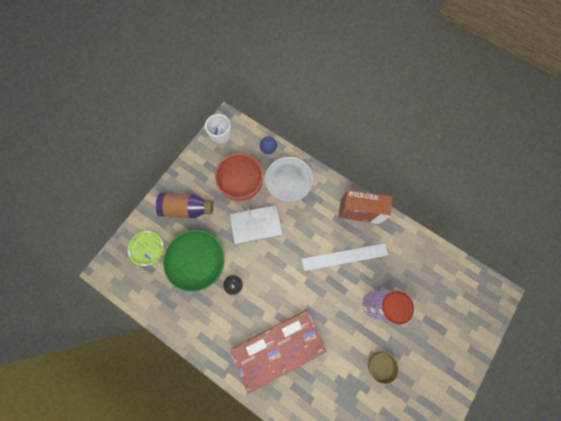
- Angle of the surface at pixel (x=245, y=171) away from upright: 90°
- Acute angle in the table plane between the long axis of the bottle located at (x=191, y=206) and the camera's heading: 88°
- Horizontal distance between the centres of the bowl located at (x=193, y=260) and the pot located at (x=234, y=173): 196 mm
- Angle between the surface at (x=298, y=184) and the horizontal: 2°
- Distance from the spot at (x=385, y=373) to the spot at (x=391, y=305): 184 mm
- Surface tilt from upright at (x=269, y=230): 90°
